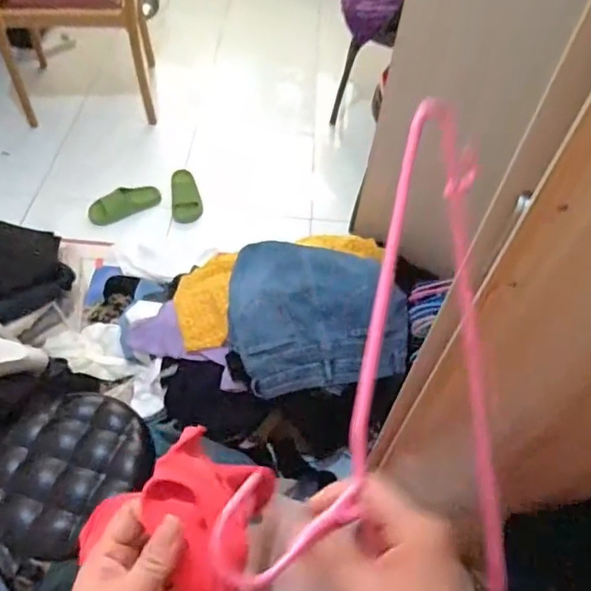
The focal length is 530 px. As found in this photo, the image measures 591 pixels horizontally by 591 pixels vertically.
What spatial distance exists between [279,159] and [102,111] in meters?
0.748

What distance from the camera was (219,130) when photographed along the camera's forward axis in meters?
2.093

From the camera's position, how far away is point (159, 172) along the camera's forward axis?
1.885 meters

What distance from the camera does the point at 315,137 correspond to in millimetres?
2165

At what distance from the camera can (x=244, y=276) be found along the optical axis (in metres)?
1.217

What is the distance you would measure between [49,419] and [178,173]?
43.01 inches

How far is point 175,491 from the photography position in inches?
13.24

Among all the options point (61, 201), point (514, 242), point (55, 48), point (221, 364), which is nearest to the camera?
point (514, 242)

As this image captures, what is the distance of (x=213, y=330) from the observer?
121.4 centimetres

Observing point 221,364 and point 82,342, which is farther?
point 82,342

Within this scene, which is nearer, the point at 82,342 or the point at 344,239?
the point at 344,239

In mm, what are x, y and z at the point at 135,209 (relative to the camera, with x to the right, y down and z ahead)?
(-539, -290, 1782)

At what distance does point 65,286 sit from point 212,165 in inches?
28.90

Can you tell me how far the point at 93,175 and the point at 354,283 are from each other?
3.874 ft

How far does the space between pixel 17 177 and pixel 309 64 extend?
1517mm

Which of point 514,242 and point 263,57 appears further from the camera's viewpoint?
point 263,57

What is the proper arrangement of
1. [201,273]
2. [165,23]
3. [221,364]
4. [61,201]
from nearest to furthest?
[221,364] < [201,273] < [61,201] < [165,23]

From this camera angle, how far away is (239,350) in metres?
1.157

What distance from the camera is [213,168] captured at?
194.4cm

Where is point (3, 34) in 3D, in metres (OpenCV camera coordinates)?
(-0.957, -0.855, 1.728)

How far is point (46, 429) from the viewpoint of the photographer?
1.044m

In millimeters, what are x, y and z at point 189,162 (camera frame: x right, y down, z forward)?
(-390, -488, 1938)

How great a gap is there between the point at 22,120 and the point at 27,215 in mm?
475
